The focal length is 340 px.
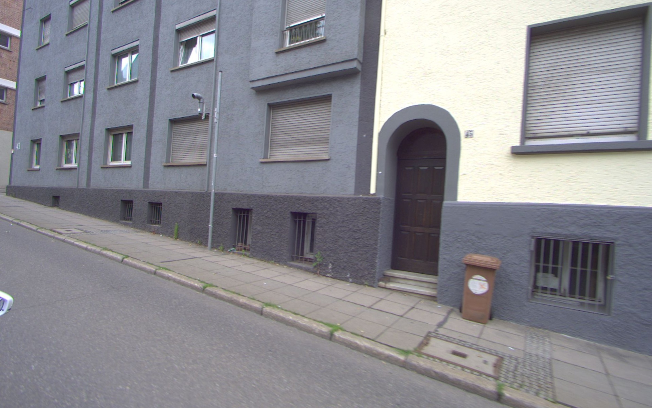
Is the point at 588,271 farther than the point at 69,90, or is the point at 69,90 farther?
the point at 69,90

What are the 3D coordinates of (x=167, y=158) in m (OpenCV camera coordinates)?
(-4.66, -1.51, 9.77)

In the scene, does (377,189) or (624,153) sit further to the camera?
(377,189)

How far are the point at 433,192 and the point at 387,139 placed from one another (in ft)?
4.25

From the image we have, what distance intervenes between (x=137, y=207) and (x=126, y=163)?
1.91 m

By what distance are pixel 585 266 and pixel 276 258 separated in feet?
18.1

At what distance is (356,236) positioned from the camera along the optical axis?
20.7 ft

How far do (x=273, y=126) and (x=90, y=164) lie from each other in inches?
331

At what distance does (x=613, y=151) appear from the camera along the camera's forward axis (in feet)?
14.7

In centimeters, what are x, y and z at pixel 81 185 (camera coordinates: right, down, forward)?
(-910, -97, 1239)

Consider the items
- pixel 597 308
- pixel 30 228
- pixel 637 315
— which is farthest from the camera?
pixel 30 228

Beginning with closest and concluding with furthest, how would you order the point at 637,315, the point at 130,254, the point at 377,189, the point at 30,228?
the point at 637,315 → the point at 377,189 → the point at 130,254 → the point at 30,228

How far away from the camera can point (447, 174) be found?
5.91 m

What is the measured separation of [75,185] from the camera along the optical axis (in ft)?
41.6

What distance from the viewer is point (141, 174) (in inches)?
408

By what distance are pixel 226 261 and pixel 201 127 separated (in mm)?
4023

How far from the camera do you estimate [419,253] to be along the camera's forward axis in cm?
636

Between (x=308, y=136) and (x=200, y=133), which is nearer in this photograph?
(x=308, y=136)

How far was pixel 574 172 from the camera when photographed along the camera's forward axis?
4.76 m

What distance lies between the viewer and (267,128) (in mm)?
7785

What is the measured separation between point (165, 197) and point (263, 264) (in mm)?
4221

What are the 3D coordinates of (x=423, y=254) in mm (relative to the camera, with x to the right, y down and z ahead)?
(1832, 758, 6371)

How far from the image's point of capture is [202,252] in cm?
799
